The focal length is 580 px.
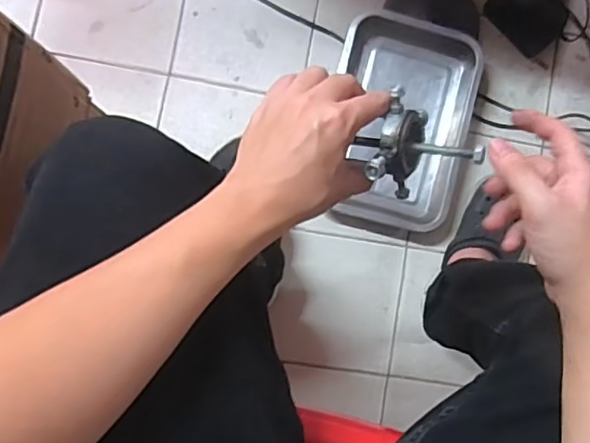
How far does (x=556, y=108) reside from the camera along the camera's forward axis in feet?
3.03

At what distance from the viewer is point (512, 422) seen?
0.40m

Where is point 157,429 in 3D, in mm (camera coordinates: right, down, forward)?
(-79, 126, 374)

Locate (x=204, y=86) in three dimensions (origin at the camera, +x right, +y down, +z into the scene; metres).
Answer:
(-0.130, -0.210, 0.950)

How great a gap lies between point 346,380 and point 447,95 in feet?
1.58

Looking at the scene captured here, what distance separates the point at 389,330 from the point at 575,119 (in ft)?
1.56

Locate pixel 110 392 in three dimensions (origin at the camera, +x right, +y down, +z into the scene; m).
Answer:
(-0.091, 0.088, 0.323)

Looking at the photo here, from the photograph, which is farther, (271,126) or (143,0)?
(143,0)

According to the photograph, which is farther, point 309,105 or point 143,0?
point 143,0

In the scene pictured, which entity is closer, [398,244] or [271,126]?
[271,126]

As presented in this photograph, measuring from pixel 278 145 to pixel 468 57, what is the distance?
0.63 metres

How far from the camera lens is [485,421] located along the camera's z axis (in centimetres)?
41.1

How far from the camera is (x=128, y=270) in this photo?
347 millimetres

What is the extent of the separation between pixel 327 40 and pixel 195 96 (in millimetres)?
228

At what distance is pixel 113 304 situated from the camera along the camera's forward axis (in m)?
0.33

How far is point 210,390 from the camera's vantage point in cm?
38.7

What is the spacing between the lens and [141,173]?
0.42 metres

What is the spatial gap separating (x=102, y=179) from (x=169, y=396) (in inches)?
5.68

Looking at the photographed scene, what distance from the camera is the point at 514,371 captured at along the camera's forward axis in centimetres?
43.3

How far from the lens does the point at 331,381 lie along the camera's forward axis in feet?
2.92

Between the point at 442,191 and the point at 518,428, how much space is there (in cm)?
55.9
